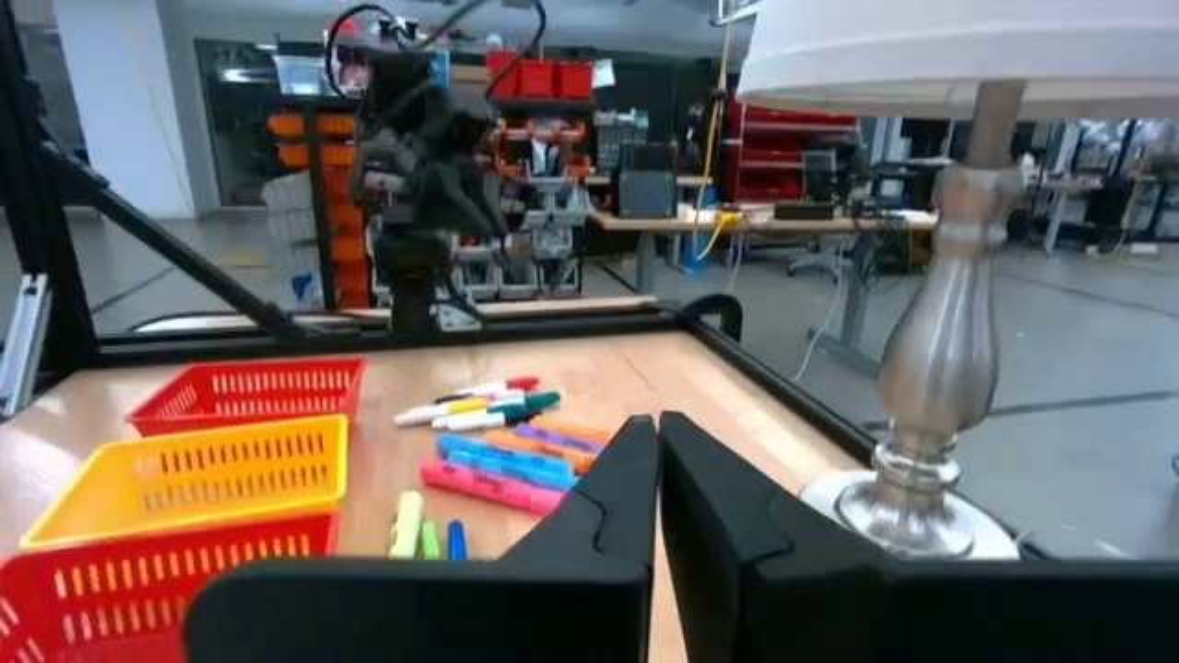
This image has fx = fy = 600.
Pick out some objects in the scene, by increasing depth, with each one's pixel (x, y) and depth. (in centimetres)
table lamp: [993, 63], 19.3 cm
red plastic basket: [124, 599], 30.4 cm
yellow highlighter: [404, 531], 37.7 cm
blue marker: [455, 531], 38.8 cm
yellow plastic basket: [207, 477], 41.2 cm
blue marker: [542, 477], 44.1 cm
pink marker: [435, 472], 44.6 cm
orange marker: [581, 461], 46.7 cm
blue marker: [448, 444], 48.0 cm
red plastic basket: [220, 395], 52.7 cm
white marker: [463, 422], 53.7 cm
green marker: [535, 400], 58.1 cm
red storage bin: [536, 76], 228.2 cm
red storage bin: [575, 80], 231.2 cm

